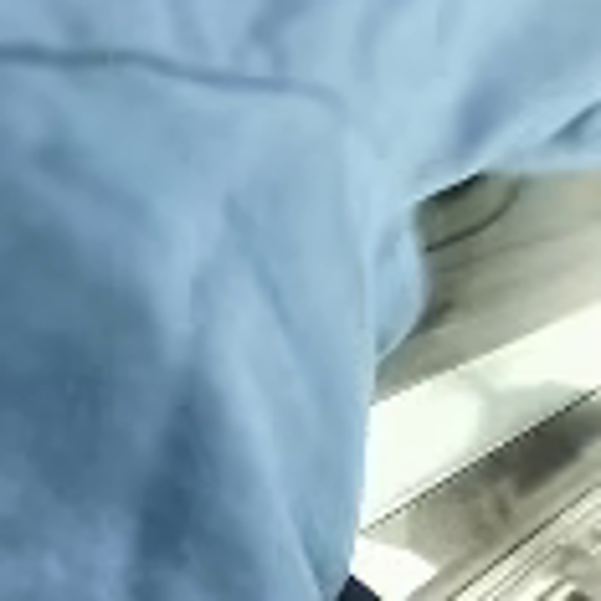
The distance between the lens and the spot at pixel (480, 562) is 45 centimeters.
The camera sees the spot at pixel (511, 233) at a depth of 42 centimeters.
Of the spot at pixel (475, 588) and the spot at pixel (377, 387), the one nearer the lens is the spot at pixel (377, 387).
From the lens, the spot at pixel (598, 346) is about 50 centimeters away.
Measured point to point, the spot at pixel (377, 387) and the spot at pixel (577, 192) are 14 centimeters apart.
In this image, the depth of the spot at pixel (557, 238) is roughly 45 centimeters.
